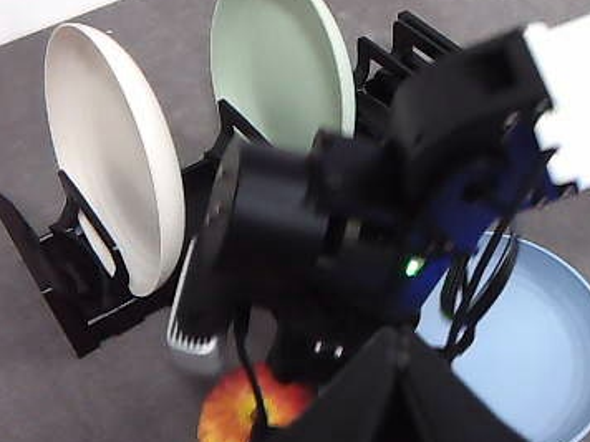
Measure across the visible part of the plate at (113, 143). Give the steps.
Actual span ≈ 19.2 cm
Edges: (56, 30), (175, 267)
Span in the image = √((175 − 56)² + (267 − 30)²) = 265 px
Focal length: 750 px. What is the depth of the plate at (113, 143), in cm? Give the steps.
Depth = focal length × actual span / span in the image = 750 × 19.2 / 265 = 54.3 cm
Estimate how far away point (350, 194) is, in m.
0.328
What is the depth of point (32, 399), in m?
0.531
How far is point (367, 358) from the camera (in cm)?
11.5
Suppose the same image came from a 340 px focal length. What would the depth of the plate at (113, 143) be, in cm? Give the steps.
Depth = focal length × actual span / span in the image = 340 × 19.2 / 265 = 24.6 cm
